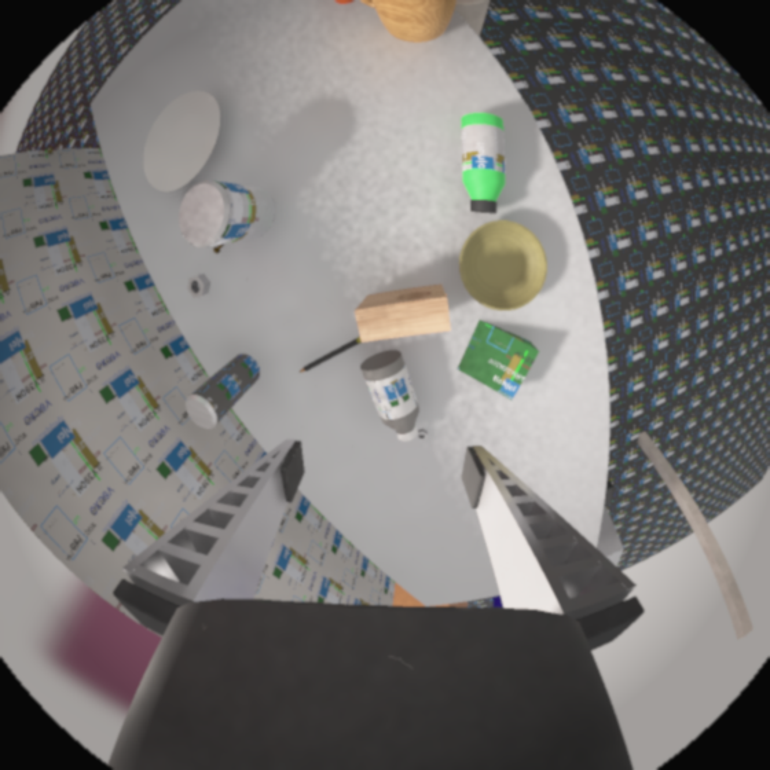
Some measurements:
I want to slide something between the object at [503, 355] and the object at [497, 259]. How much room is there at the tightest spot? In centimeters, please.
3.1
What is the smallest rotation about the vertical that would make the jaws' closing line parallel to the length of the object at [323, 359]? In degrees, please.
31
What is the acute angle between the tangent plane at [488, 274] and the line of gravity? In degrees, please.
88
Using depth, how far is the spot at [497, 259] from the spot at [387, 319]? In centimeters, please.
15.9
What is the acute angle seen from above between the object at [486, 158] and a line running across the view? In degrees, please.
89
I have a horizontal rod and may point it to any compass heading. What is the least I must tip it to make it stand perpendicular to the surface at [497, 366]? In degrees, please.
65
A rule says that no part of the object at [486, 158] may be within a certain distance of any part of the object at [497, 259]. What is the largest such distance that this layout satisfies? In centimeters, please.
0.8
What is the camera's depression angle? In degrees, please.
60
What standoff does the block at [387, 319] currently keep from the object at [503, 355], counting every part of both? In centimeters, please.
4.5
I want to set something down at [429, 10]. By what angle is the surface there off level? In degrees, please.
89
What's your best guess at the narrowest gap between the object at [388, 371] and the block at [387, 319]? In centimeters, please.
4.1
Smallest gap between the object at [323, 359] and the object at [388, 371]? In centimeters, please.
2.2
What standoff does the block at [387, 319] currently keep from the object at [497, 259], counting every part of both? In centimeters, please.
2.3
